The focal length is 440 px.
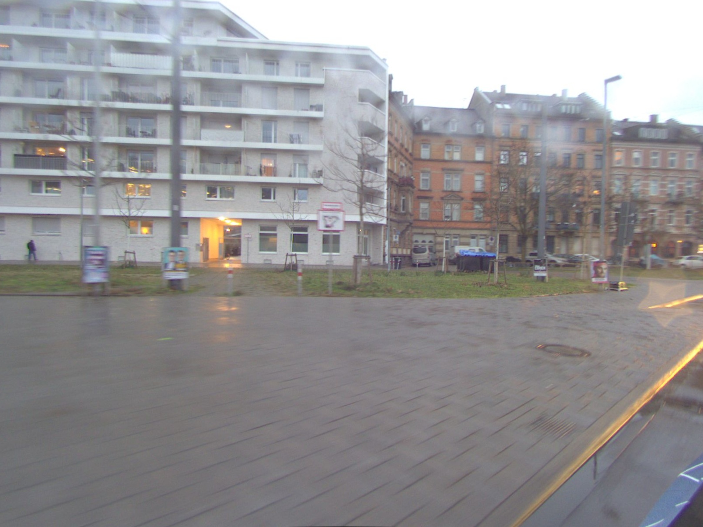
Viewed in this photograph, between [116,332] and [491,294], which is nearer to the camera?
[116,332]

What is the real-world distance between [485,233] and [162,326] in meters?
52.5

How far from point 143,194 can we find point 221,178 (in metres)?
6.78

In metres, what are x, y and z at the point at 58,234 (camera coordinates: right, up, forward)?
(-24.56, 2.35, 36.06)

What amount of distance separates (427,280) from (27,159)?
3409 cm

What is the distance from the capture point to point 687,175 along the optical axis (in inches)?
2304

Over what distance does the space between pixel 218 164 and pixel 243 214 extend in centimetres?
442

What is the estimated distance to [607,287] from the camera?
744 inches

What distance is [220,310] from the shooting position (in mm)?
9022

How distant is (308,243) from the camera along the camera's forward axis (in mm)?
38323

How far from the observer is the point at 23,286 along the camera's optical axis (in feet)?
41.6

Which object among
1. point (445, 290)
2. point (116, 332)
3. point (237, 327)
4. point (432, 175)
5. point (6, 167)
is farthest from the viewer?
point (432, 175)

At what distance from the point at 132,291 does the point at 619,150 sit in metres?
66.4

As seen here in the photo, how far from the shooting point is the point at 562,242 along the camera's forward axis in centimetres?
5661

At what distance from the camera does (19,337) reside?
242 inches

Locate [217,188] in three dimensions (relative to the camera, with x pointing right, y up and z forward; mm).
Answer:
(-11430, 6146, 36986)

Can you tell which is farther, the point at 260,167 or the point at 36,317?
the point at 260,167

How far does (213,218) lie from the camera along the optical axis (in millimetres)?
39752

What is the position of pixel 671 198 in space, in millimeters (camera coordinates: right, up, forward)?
(42168, 8227, 58224)

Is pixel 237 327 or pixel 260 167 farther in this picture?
pixel 260 167

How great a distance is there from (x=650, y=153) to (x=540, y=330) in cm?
6308

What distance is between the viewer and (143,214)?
36.1 metres

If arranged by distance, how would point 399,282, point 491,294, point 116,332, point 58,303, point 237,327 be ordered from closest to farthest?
point 116,332
point 237,327
point 58,303
point 491,294
point 399,282
